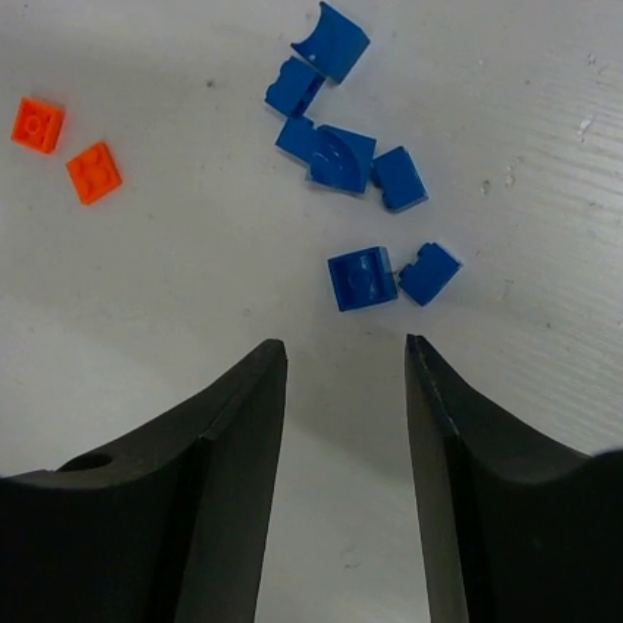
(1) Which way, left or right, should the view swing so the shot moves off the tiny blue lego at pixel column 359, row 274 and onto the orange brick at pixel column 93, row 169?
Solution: Left.
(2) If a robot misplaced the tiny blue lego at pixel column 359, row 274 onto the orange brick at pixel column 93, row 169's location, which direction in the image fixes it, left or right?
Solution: Right.
